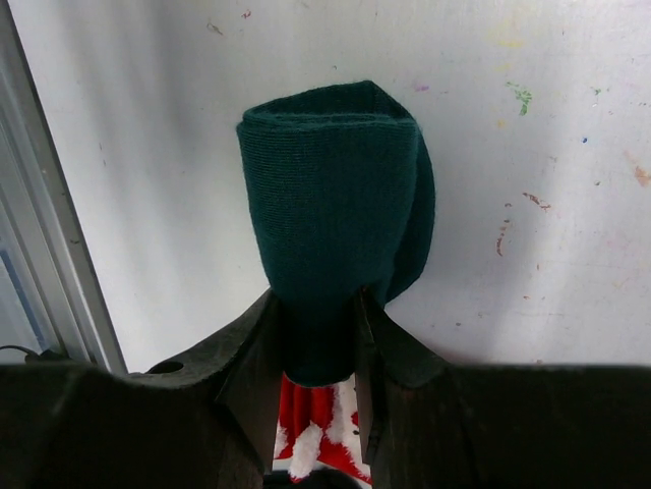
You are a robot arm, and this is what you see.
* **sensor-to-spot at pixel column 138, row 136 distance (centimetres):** 17.7
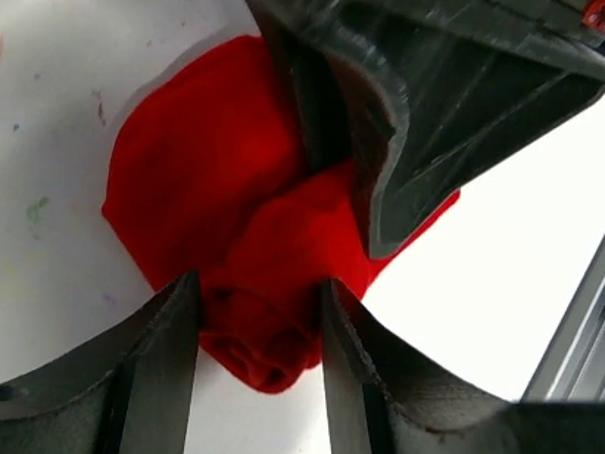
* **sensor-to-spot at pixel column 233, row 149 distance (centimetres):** 16.1
